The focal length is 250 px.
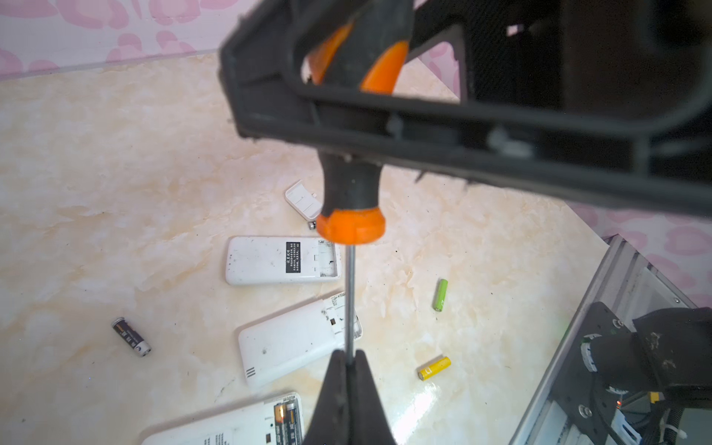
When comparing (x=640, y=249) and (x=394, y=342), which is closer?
(x=394, y=342)

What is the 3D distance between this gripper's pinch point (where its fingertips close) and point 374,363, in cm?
22.0

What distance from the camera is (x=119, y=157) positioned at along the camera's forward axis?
1.052 feet

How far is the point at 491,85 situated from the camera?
82mm

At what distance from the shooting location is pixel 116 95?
36.3 cm

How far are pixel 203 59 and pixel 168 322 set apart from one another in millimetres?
418

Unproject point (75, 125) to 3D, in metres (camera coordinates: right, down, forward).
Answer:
(-0.355, -0.119, 0.326)

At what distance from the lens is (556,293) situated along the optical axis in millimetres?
405

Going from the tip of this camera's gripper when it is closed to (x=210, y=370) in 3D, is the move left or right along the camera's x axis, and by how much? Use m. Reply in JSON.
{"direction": "left", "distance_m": 0.133}

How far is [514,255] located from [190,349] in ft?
1.57

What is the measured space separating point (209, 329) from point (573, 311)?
52.6 cm

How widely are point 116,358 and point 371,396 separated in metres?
0.28

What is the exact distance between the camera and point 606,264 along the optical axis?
1.543ft

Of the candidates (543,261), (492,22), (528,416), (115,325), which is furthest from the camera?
(543,261)

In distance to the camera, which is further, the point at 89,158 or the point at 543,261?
the point at 543,261

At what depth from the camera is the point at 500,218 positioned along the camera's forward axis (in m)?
0.45

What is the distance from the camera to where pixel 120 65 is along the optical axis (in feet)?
1.29

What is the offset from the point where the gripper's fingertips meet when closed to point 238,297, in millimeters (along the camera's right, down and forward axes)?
(-121, 28, 187)

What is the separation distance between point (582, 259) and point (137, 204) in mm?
713

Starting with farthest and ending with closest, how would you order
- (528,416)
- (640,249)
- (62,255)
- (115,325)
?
(640,249)
(528,416)
(62,255)
(115,325)

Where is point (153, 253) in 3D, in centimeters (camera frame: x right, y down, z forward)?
(-21.6, 3.3, 27.9)

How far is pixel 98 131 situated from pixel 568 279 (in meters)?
0.74

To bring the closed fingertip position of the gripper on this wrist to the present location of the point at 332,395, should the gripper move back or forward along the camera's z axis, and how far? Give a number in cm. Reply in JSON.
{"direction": "back", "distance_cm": 2.4}

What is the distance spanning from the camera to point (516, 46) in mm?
80

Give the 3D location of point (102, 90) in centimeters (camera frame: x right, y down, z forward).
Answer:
(-35.3, -17.8, 36.0)

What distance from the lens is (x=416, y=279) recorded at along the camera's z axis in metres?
0.35

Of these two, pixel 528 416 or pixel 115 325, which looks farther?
pixel 528 416
